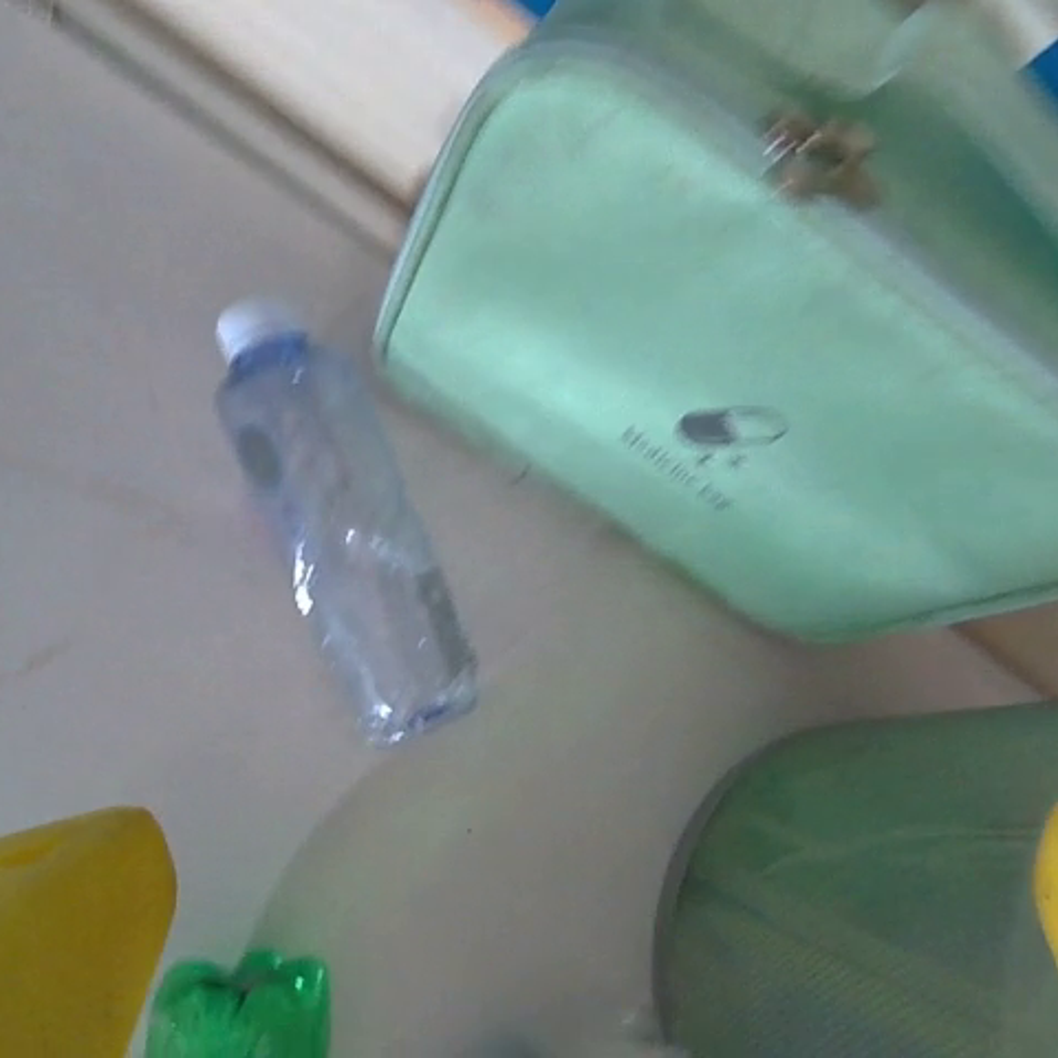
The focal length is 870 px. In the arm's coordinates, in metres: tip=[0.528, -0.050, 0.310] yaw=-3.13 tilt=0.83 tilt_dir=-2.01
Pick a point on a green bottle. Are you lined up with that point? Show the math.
Green bottle: pixel (234, 1006)
Spot straight below the gripper: (295, 801)
Error right in the image ≈ -0.020 m
Error up in the image ≈ -0.063 m
Image right, in the arm's axes = (cos(yaw), sin(yaw)) = (cos(-3.13), sin(-3.13)) = (-1.000, -0.012)
Image up, in the arm's axes = (-sin(yaw), cos(yaw)) = (0.012, -1.000)
Move = error right × image right + error up × image up = -0.020 × (-1.000, -0.012) + (-0.063) × (0.012, -1.000) = (0.019, 0.063) m
New position = tip + move = (0.528, -0.050) + (0.019, 0.063) = (0.547, 0.013) m
Distance to move = √(0.019² + 0.063²) = 0.066 m
Lined up (within 0.02 m)? 0.066 ≥ 0.02, so no
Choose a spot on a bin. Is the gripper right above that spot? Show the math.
Bin: pixel (873, 904)
Spot straight below the gripper: (295, 801)
Error right in the image ≈ 0.155 m
Error up in the image ≈ -0.031 m
Image right, in the arm's axes = (cos(yaw), sin(yaw)) = (cos(-3.13), sin(-3.13)) = (-1.000, -0.012)
Image up, in the arm's axes = (-sin(yaw), cos(yaw)) = (0.012, -1.000)
Move = error right × image right + error up × image up = 0.155 × (-1.000, -0.012) + (-0.031) × (0.012, -1.000) = (-0.155, 0.029) m
New position = tip + move = (0.528, -0.050) + (-0.155, 0.029) = (0.373, -0.021) m
Distance to move = √((-0.155)² + 0.029²) = 0.158 m
Lined up (within 0.02 m)? 0.158 ≥ 0.02, so no
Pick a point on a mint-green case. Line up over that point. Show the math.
Mint-green case: pixel (761, 419)
Spot straight below the gripper: (295, 801)
Error right in the image ≈ 0.120 m
Error up in the image ≈ 0.121 m
Image right, in the arm's axes = (cos(yaw), sin(yaw)) = (cos(-3.13), sin(-3.13)) = (-1.000, -0.012)
Image up, in the arm's axes = (-sin(yaw), cos(yaw)) = (0.012, -1.000)
Move = error right × image right + error up × image up = 0.120 × (-1.000, -0.012) + 0.121 × (0.012, -1.000) = (-0.119, -0.122) m
New position = tip + move = (0.528, -0.050) + (-0.119, -0.122) = (0.409, -0.172) m
Distance to move = √((-0.119)² + (-0.122)²) = 0.170 m
Lined up before moving (within 0.02 m)? 0.170 ≥ 0.02, so no
